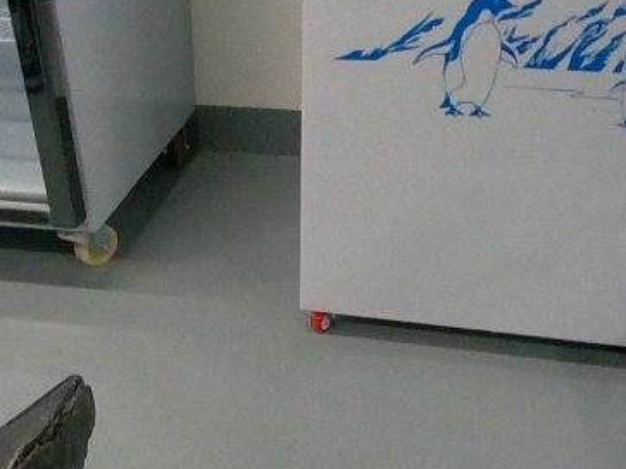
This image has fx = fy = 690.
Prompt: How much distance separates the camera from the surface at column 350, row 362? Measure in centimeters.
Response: 87.2

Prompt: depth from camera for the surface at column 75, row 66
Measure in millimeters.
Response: 832

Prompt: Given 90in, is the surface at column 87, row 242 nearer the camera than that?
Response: Yep.

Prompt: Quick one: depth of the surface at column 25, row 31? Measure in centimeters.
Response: 78.2

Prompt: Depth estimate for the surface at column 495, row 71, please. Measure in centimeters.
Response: 70.4

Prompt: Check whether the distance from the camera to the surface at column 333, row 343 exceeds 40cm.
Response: Yep.

